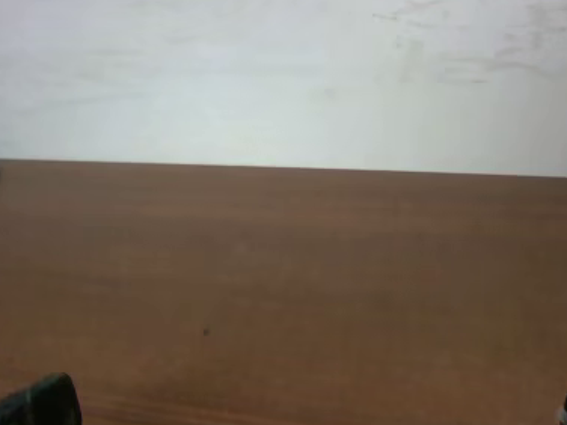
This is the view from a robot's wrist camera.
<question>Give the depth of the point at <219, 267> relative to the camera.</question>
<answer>445 millimetres.</answer>
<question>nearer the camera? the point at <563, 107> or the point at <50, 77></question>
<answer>The point at <563, 107>.</answer>
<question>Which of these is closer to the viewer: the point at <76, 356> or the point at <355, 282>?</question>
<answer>The point at <76, 356>.</answer>
